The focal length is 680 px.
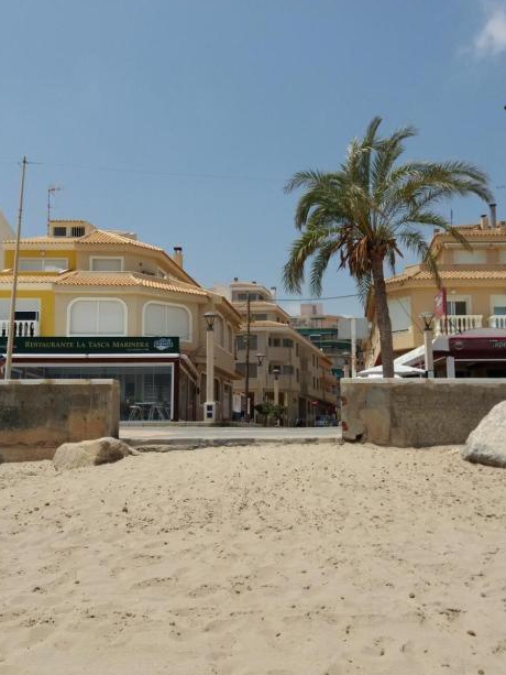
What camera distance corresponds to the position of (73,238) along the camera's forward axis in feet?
137

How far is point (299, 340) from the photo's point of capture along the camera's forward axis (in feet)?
220

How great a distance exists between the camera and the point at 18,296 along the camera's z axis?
36224mm

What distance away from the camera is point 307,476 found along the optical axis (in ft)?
25.0

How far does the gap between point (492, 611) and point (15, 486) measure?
5771 millimetres

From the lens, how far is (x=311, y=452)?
8.98m

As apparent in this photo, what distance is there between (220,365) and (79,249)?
35.7ft

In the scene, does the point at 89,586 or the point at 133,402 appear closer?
the point at 89,586

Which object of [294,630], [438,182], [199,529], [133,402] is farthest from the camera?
[133,402]

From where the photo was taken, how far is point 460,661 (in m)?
3.52

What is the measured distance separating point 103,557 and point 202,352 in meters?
31.9

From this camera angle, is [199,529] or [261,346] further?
[261,346]

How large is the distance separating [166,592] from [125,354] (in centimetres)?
2859

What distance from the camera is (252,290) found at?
7867 centimetres

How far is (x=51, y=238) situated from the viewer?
42256 mm

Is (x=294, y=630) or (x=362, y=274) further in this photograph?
(x=362, y=274)

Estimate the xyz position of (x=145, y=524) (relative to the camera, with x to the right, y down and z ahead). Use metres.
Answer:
(-0.97, 1.69, 6.16)

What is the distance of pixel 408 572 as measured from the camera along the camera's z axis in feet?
15.8

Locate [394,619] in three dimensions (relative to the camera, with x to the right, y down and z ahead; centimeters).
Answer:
(85, 169, 404)

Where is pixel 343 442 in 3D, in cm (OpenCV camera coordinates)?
(132, 152, 983)

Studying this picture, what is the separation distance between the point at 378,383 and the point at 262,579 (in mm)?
5377

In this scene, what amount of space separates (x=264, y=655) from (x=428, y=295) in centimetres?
3333

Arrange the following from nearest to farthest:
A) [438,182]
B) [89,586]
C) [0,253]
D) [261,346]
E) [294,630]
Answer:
[294,630], [89,586], [438,182], [0,253], [261,346]
